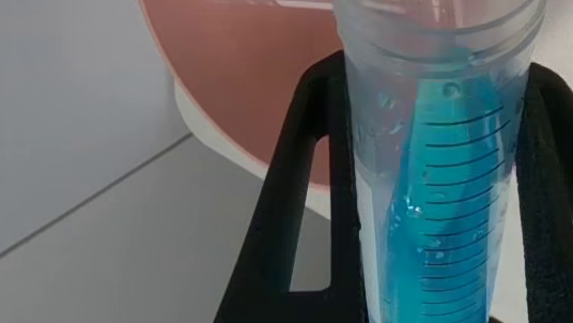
How far does the camera sit from the pink bowl at (222, 43)? Round it.
=> 30 cm
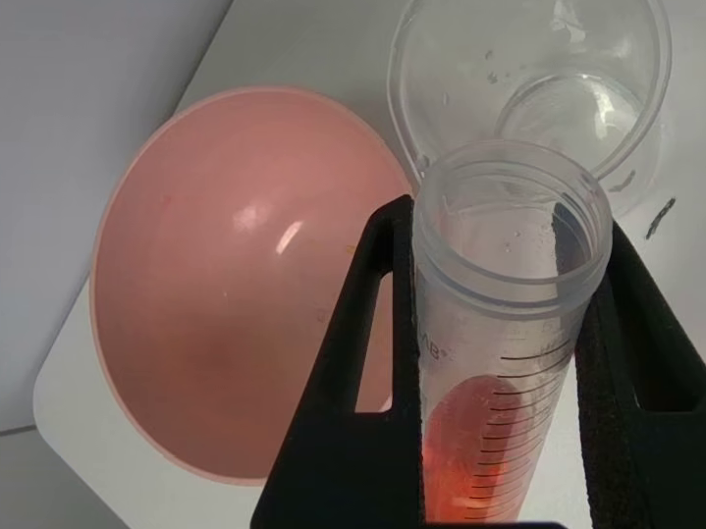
How far does the camera sit from the surface at (135, 182)? Round it.
=> 28 cm
